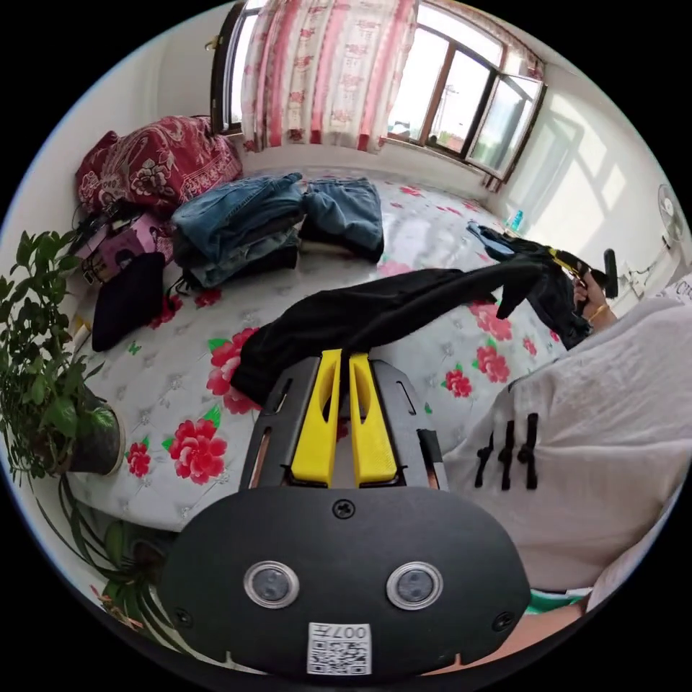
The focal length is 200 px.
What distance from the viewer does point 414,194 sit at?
120.7 cm

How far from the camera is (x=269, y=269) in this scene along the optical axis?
51.5 cm

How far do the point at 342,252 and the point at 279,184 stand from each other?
0.288 m

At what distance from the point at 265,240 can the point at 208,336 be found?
261mm

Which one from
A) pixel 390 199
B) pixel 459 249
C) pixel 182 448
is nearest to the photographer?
pixel 182 448

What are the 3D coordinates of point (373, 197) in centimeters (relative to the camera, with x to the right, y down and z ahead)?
(8.6, -52.4, 57.8)

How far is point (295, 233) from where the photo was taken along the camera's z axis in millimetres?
464

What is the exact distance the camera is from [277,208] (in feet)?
1.243

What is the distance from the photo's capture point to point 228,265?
1.330ft

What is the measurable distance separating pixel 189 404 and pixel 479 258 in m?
1.209

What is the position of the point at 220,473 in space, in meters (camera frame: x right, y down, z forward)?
(-0.217, 0.209, 0.265)

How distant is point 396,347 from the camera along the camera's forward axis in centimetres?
44.9

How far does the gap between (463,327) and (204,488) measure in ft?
2.329

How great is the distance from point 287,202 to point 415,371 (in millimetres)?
488

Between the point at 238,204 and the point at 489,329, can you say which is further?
the point at 489,329

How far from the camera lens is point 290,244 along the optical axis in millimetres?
478

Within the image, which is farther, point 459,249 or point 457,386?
point 459,249

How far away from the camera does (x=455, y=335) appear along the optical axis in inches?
19.92

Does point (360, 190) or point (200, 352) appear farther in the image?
point (360, 190)

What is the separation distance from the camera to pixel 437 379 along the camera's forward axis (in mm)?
427

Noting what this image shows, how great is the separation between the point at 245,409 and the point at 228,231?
0.367m

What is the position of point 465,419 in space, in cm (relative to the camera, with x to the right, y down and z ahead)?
(25.5, 15.0, 38.7)

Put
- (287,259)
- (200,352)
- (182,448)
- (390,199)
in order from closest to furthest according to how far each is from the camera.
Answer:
(182,448) → (200,352) → (287,259) → (390,199)
